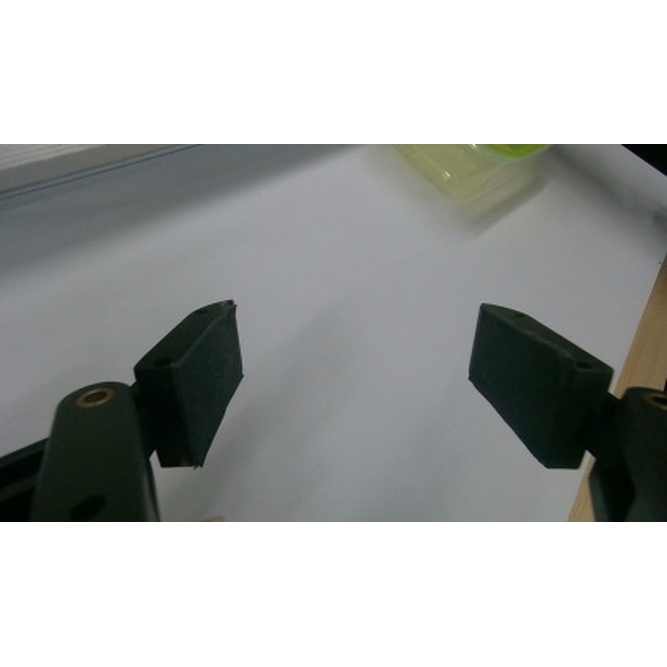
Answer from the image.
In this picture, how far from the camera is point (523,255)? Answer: about 0.256 metres
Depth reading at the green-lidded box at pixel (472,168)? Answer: about 0.296 metres
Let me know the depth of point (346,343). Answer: about 0.171 metres
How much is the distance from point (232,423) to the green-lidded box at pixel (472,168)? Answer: about 0.291 metres
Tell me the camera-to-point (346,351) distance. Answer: about 0.169 metres
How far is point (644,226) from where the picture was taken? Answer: about 0.343 metres
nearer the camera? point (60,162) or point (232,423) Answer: point (232,423)
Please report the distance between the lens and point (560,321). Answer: about 0.231 metres
